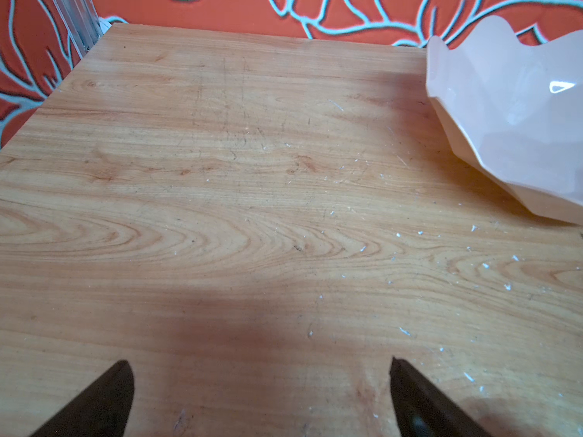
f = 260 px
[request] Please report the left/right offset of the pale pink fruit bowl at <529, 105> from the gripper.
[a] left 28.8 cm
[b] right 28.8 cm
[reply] b
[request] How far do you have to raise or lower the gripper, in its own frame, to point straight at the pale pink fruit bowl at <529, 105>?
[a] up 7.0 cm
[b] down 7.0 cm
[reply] a
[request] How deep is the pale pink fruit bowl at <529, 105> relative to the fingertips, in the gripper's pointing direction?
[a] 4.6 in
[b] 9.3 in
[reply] b
